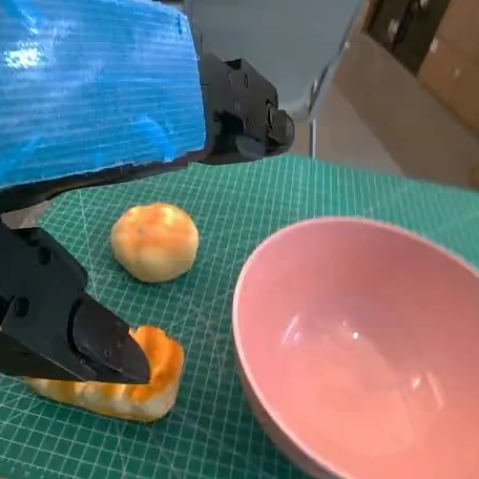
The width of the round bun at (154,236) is 7.5 centimetres.
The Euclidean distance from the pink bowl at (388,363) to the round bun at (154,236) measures 21.6 centimetres.
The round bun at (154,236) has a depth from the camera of 35.0 centimetres.
